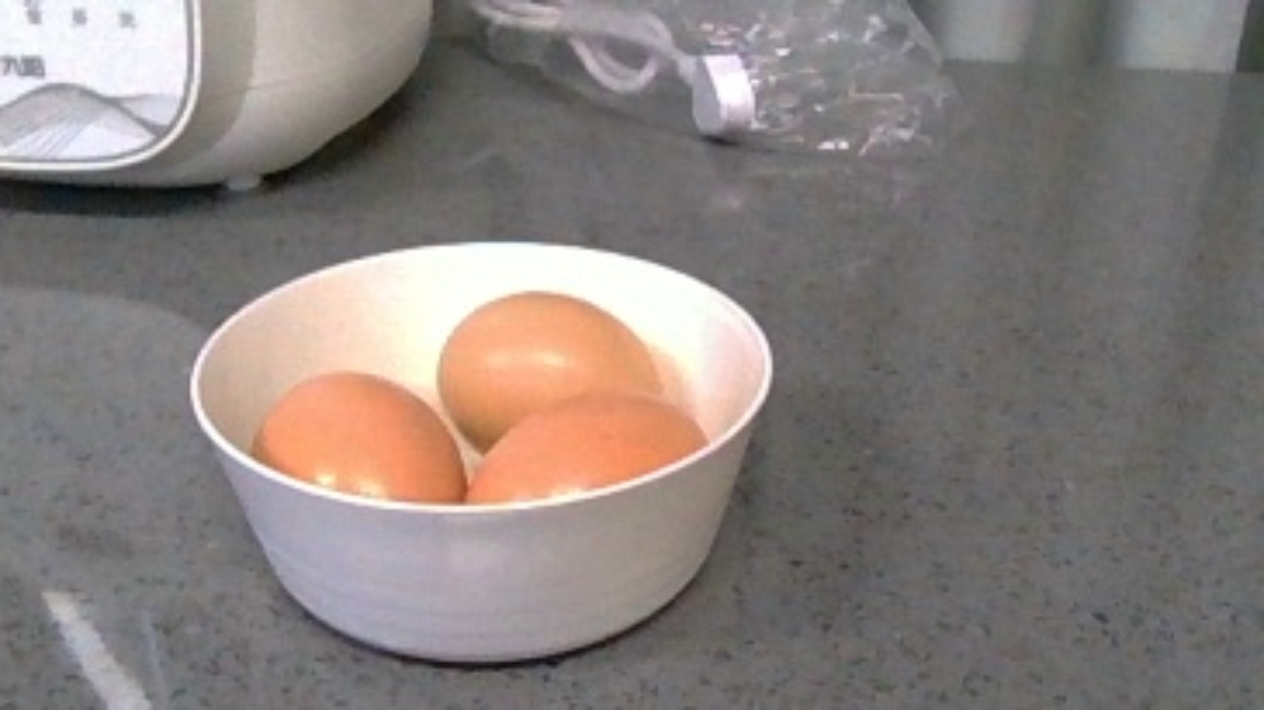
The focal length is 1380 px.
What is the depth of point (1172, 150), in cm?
56.7
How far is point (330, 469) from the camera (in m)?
0.261
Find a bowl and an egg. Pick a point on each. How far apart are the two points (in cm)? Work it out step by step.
Bowl: pixel (427, 580), depth ~ 25.0 cm
Egg: pixel (351, 431), depth ~ 26.8 cm
Gap in the image plane ~ 3.3 cm
Depth gap = 26.8 - 25.0 = 1.8 cm
Straight-line distance = sqrt(gap in the image plane**2 + depth gap**2) = sqrt(3.3**2 + 1.8**2) = 3.8 cm
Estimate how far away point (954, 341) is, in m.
0.407
